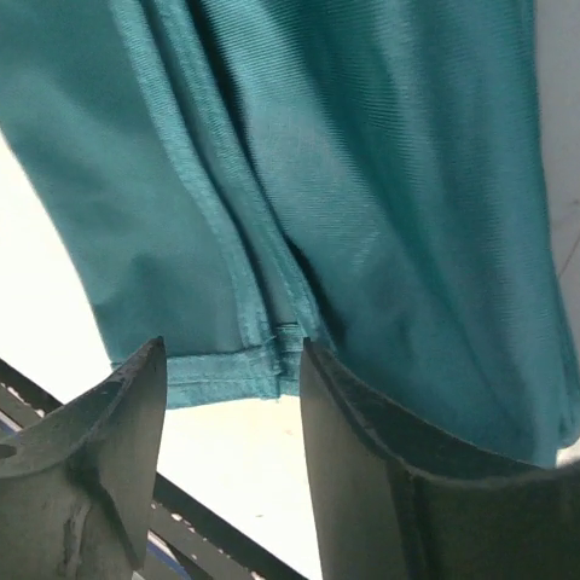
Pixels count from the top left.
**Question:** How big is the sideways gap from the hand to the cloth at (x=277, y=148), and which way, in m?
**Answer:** Right 0.011 meters.

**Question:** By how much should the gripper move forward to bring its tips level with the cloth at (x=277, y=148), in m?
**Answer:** 0.020 meters.

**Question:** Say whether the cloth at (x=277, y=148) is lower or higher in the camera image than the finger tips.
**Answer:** Higher.

